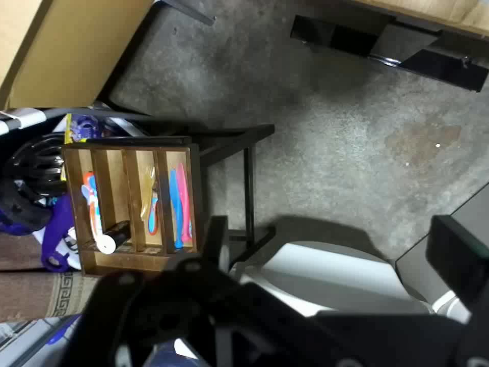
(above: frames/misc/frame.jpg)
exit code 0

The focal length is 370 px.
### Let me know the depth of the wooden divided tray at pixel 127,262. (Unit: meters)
Approximately 0.89 m

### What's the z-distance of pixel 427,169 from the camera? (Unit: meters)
Approximately 1.39 m

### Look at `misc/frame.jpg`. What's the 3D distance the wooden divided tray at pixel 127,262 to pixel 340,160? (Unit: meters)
Approximately 0.91 m

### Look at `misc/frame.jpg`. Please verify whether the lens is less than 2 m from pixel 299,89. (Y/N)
Y

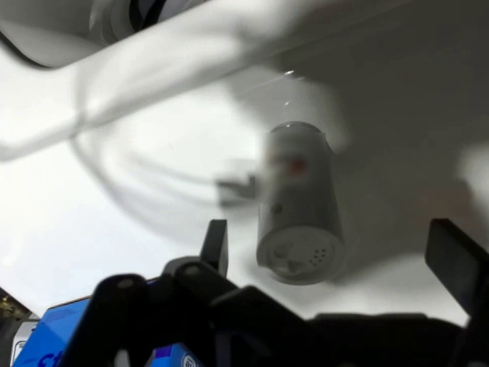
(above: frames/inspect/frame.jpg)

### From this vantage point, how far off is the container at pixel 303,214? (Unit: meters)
Approximately 0.16 m

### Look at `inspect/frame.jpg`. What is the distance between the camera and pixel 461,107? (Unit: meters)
Approximately 0.22 m

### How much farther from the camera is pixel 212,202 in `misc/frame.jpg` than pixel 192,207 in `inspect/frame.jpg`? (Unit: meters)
1.32 m

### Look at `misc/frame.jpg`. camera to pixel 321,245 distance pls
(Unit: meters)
Approximately 1.02 m

